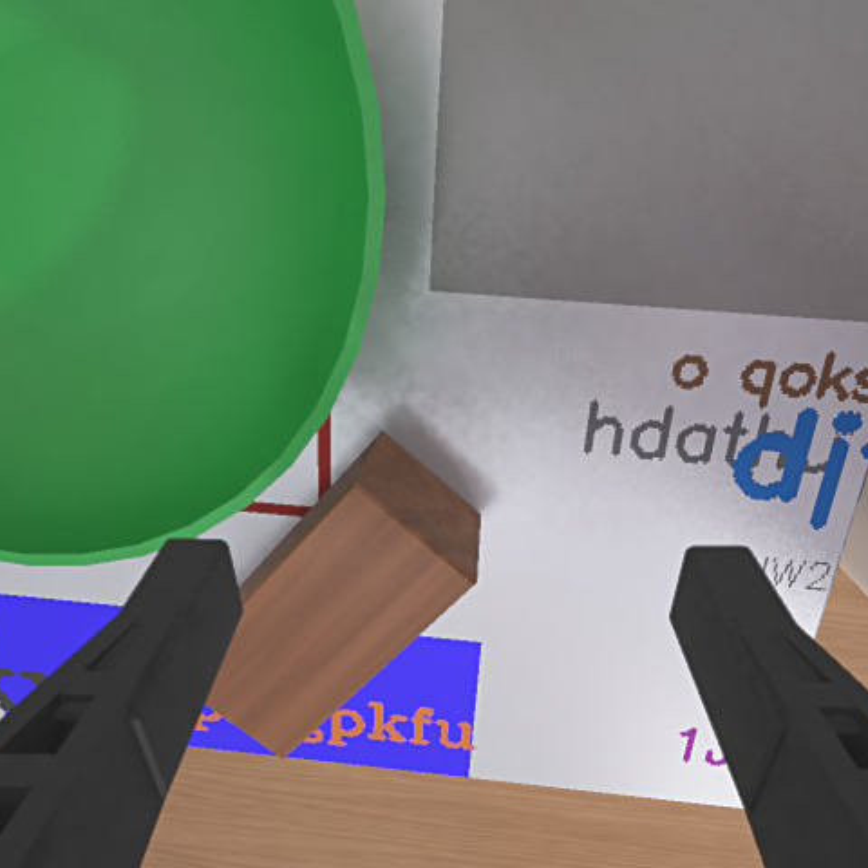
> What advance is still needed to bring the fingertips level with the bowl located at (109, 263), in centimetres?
8.3
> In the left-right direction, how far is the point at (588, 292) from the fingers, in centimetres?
right by 3.3
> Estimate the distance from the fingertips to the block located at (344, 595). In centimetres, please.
5.7
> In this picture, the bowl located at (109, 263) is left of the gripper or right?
left
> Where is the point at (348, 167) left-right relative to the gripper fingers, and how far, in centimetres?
left by 2.3
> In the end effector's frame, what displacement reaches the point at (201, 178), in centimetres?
left by 6.2, up by 4.9 and forward by 8.5
